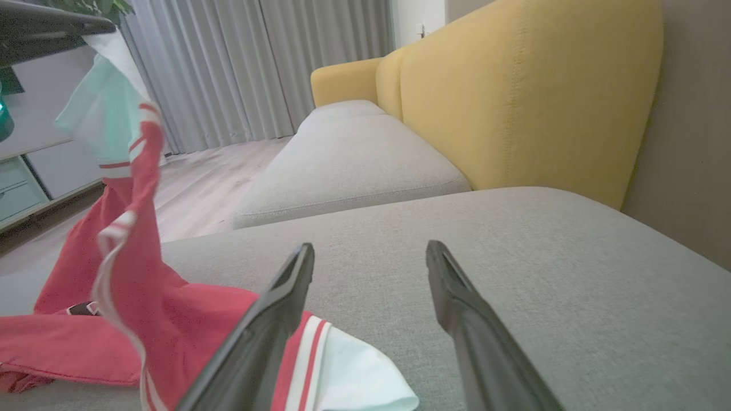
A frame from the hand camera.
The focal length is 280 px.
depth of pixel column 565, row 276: 0.253 m
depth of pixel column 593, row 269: 0.256 m
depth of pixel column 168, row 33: 2.953 m
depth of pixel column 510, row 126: 0.524 m
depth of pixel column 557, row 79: 0.468 m
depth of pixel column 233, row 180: 2.083 m
